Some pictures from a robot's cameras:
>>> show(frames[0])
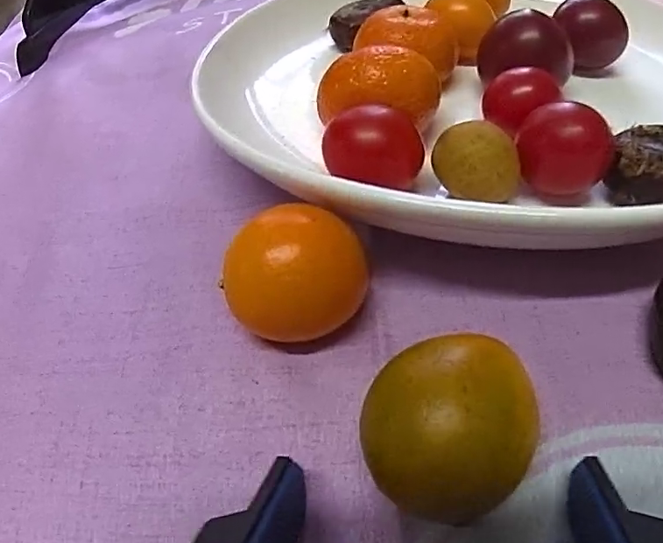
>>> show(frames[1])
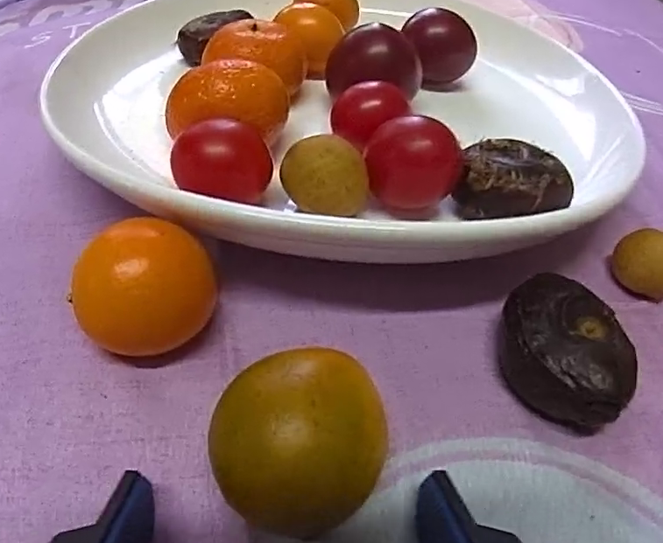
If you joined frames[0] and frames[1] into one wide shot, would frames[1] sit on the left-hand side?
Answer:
No.
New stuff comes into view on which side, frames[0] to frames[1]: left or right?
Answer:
Right.
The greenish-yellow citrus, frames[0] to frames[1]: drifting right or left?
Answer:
Left.
